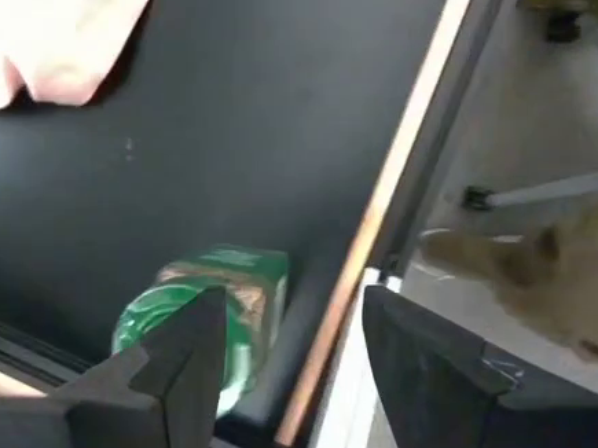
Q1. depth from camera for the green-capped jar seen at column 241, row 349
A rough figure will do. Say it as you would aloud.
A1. thirteen centimetres

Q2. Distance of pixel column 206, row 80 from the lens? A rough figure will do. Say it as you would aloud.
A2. twenty-three centimetres

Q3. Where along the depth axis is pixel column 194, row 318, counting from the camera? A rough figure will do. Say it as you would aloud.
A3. eight centimetres

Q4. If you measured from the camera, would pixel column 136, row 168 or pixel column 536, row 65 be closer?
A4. pixel column 136, row 168

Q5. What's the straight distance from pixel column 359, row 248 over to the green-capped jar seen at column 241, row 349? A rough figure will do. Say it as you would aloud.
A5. twelve centimetres

